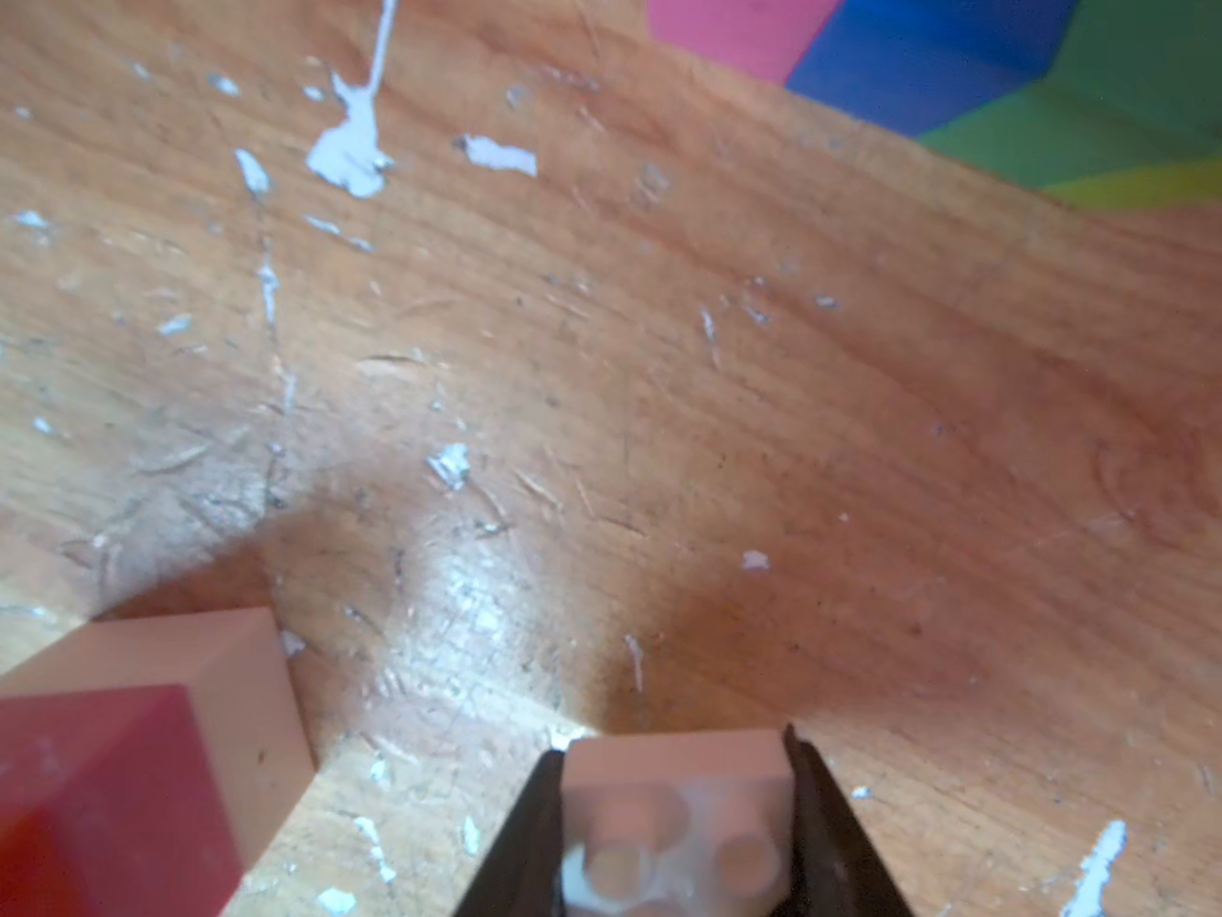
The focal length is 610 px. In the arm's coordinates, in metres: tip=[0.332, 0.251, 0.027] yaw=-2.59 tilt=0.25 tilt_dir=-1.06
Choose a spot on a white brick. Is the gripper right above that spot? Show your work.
White brick: at (674, 855)
Spot straight below the gripper: (682, 779)
Offset right in the picture: about -0.002 m
Offset up in the picture: about 0.001 m
Picture right, in the arm's axes = (cos(yaw), sin(yaw)) = (cos(-2.59), sin(-2.59)) = (-0.852, -0.524)
Picture up, in the arm's axes = (-sin(yaw), cos(yaw)) = (0.524, -0.852)
Move = offset right * picture right + offset up * picture up = -0.002 * (-0.852, -0.524) + 0.001 * (0.524, -0.852) = (0.002, 0.000) m
Target = tip + move = (0.332, 0.251) + (0.002, 0.000) = (0.334, 0.251) m
Distance to move = sqrt(0.002^2 + 0.000^2) = 0.002 m
Lined up (within 0.02 m)? 0.002 < 0.02, so yes
